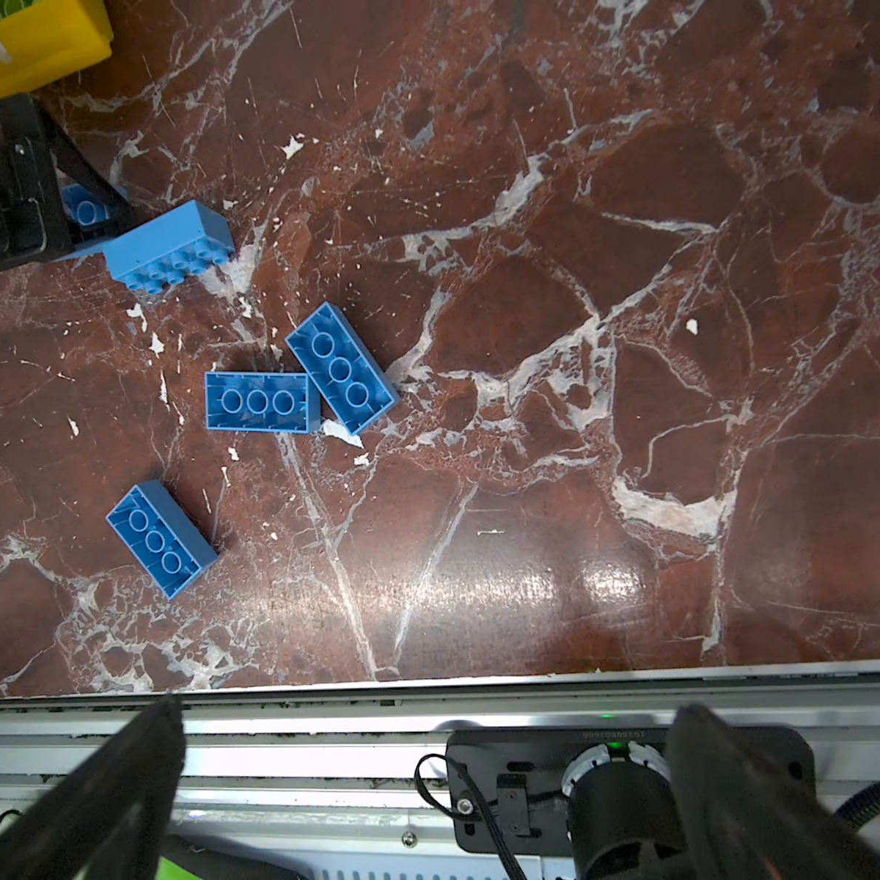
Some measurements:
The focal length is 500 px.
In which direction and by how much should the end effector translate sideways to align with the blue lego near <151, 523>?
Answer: Lining my fingers up with the blue lego near <151, 523> takes a sideways move of 16.3 cm left.
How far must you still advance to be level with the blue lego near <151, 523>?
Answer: Along the gripper's pointing direction, the blue lego near <151, 523> lies ahead of the fingertips by 19.6 cm.
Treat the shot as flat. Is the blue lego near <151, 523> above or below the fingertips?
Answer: The blue lego near <151, 523> appears above the fingertips in the shot.
